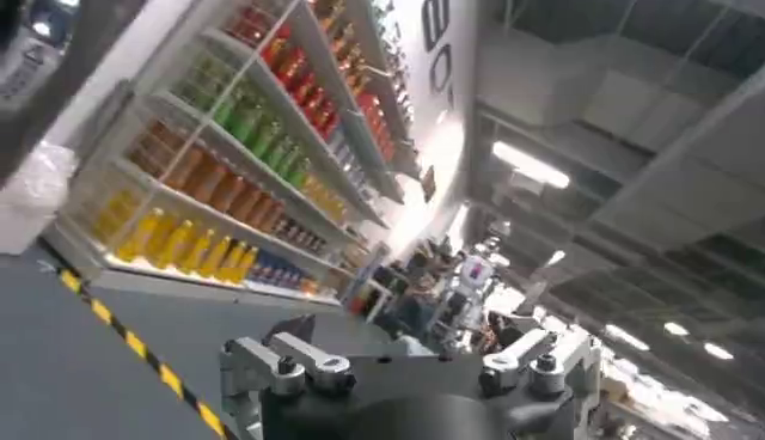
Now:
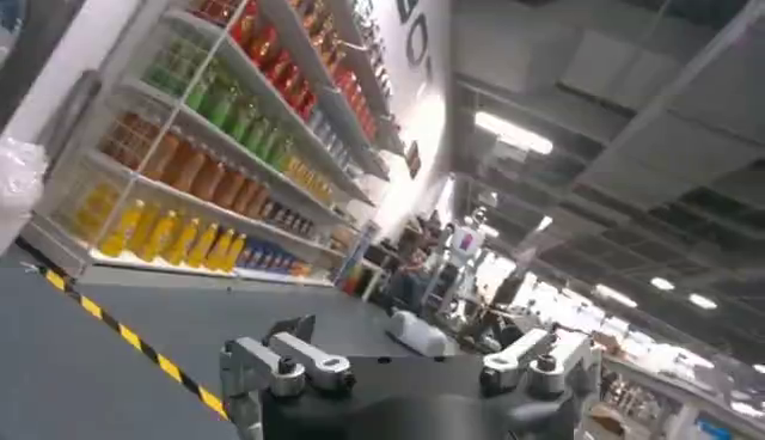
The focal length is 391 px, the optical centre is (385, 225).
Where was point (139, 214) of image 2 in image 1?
[156, 222]
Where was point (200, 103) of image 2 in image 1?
[226, 118]
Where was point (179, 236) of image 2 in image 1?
[194, 245]
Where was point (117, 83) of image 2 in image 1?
[149, 94]
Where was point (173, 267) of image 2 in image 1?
[185, 276]
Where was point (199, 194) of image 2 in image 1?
[216, 206]
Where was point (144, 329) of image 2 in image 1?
[150, 338]
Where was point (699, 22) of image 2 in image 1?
[724, 69]
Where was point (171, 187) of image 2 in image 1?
[190, 197]
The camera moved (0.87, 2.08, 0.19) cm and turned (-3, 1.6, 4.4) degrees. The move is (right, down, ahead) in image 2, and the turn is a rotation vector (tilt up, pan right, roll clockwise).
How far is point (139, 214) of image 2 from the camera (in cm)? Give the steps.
Same point in image 1: (156, 222)
Lens distortion: small
Corrected for the turn = (156, 222) rotated by (3, -1.6, -4.4) degrees = (141, 220)
Disparity in y = 220 - 214 = 6 px, too small to triangulate
Depth ≈ 143.7 cm
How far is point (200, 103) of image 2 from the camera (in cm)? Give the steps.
Same point in image 1: (226, 118)
Lens distortion: small
Corrected for the turn = (226, 118) rotated by (3, -1.6, -4.4) degrees = (202, 108)
Disparity in y = 108 - 103 = 5 px, too small to triangulate
Depth ≈ 146.9 cm
